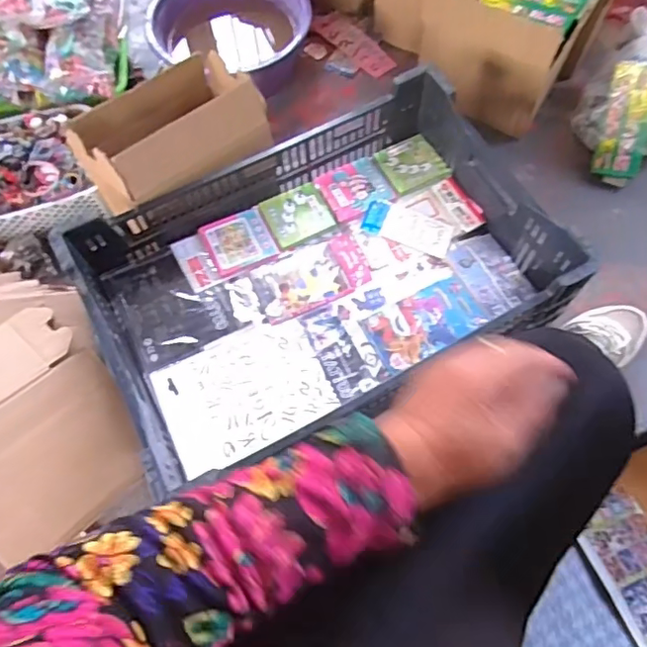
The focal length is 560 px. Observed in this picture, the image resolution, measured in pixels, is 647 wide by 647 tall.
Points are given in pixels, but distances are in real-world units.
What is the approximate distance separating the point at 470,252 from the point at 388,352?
0.211 m

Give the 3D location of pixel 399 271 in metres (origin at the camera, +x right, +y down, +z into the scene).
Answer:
(0.114, -0.078, 0.839)

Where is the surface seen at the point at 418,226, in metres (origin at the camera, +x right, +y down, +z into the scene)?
(0.149, -0.152, 0.869)

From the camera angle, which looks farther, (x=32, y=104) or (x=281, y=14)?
(x=281, y=14)

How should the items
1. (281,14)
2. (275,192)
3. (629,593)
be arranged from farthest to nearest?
(281,14), (275,192), (629,593)

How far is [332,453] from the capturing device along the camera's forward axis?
0.327m

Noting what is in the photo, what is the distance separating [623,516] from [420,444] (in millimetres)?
568

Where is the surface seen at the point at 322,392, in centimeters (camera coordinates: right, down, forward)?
(-0.2, 9.3, 75.8)

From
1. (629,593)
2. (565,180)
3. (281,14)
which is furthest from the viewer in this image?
(281,14)

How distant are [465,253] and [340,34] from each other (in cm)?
58.7

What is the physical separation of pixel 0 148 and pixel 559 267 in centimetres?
84.6

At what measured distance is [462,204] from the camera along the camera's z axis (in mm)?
884

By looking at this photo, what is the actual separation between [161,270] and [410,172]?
0.424 meters

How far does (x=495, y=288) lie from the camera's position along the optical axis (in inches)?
32.51

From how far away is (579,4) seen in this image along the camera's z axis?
877 millimetres

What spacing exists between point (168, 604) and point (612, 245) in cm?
89.7

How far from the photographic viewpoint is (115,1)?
1030 millimetres

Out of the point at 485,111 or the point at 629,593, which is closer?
the point at 629,593

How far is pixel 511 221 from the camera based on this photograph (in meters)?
0.810

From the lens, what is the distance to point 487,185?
0.829m

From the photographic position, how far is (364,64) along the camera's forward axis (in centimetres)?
109.2

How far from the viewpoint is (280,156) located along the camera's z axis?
0.830 m
